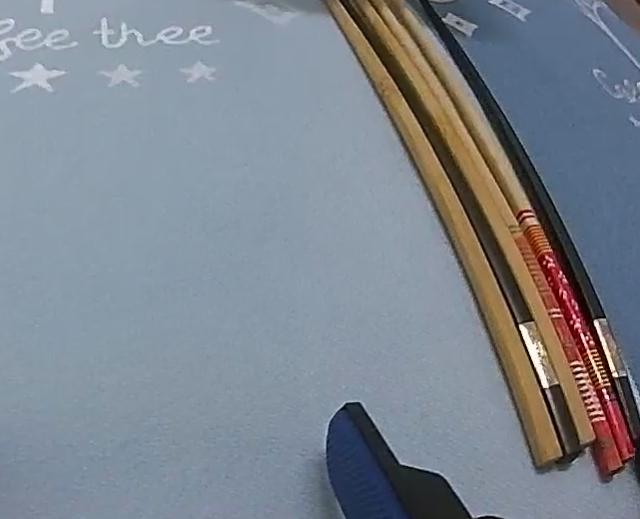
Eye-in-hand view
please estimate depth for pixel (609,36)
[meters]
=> Approximately 0.364 m.
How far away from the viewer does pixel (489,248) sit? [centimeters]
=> Approximately 18.7 cm.
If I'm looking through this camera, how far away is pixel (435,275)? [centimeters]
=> Approximately 17.7 cm.
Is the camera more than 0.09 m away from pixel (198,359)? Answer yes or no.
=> Yes.
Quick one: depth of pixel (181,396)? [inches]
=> Approximately 5.2 in.
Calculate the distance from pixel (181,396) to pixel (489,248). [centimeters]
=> Approximately 10.6 cm.
